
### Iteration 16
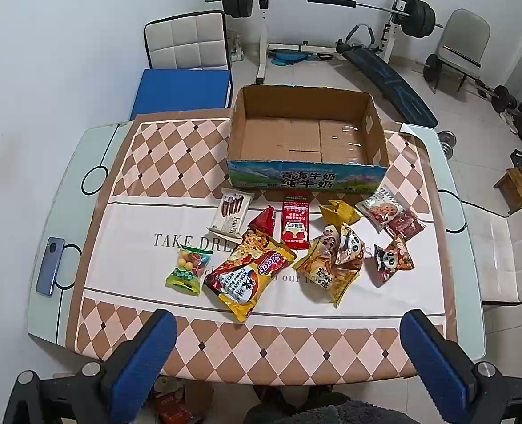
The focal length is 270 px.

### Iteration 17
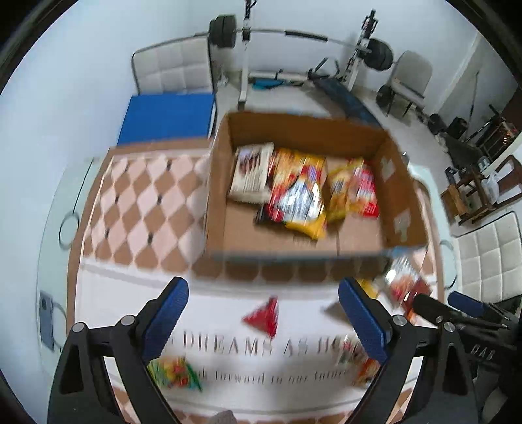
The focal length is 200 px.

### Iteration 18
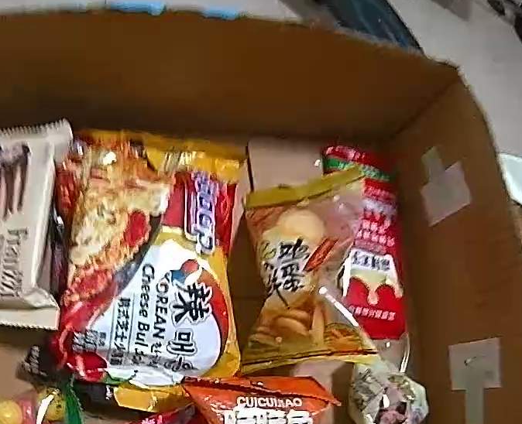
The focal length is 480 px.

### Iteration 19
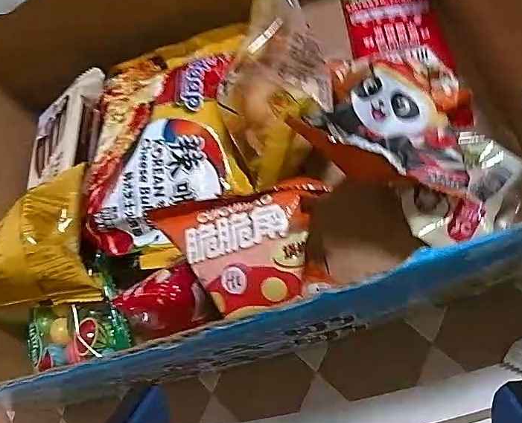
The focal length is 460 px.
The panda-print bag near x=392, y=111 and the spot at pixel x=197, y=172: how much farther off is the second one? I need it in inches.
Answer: Around 2.0in.
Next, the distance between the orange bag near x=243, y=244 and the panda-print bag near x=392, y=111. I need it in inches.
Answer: Around 3.4in.
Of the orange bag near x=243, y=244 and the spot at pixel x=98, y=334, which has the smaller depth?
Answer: The orange bag near x=243, y=244.
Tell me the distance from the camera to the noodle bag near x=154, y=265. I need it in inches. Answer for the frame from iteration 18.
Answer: Around 9.5in.
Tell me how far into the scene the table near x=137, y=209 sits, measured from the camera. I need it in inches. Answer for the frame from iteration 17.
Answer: Around 13.9in.
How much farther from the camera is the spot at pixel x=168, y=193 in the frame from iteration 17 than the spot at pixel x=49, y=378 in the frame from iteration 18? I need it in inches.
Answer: 6.3in.
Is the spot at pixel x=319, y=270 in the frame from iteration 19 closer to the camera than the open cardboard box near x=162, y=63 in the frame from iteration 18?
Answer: Yes.
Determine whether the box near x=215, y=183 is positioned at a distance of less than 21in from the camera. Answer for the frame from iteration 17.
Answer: Yes.
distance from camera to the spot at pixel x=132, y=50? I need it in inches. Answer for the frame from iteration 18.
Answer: Around 9.6in.
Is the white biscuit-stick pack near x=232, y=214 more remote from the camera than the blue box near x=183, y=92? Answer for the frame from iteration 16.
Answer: No.
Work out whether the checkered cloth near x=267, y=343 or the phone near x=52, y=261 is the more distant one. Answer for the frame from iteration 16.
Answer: The phone.
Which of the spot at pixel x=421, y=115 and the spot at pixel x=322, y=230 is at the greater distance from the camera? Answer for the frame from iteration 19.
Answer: The spot at pixel x=322, y=230.
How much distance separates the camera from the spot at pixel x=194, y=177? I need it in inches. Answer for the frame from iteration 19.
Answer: Around 9.6in.
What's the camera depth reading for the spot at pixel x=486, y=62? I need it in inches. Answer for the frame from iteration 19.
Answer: Around 8.6in.
